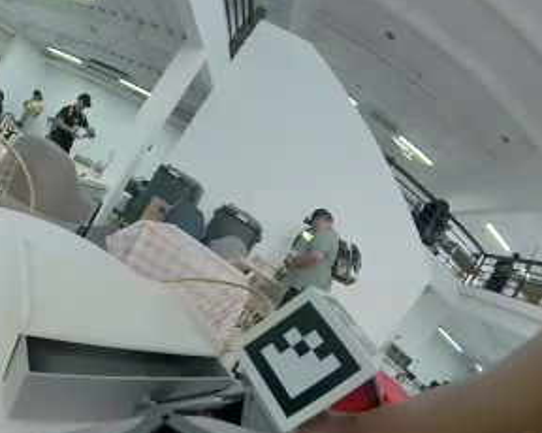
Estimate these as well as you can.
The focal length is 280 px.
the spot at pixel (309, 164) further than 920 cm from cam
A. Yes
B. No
B
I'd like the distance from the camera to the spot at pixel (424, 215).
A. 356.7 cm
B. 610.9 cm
B
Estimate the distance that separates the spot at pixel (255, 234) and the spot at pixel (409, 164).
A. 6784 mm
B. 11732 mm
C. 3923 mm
A
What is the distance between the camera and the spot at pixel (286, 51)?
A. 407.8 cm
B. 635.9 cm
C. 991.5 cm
A
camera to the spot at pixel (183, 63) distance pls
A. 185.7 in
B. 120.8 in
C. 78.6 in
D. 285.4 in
B
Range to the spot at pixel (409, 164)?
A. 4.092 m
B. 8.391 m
B
